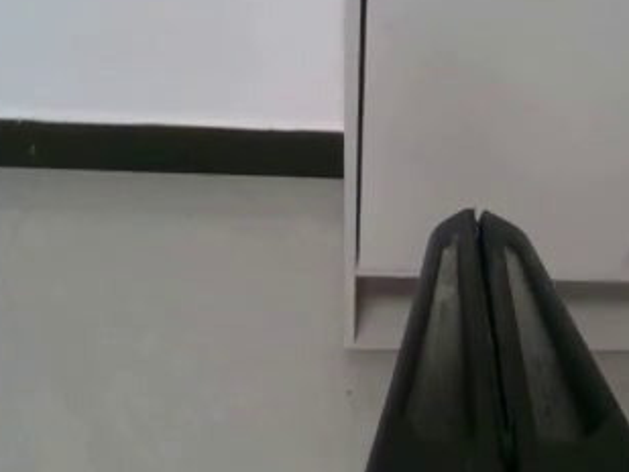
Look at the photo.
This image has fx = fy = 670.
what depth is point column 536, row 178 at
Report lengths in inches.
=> about 16 inches
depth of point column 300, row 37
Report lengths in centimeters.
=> about 59 centimeters
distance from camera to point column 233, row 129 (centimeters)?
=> about 66 centimeters
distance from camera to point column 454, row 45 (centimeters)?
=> about 34 centimeters
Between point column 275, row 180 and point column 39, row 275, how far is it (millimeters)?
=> about 229 millimeters
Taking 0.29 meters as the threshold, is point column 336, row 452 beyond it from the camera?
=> yes
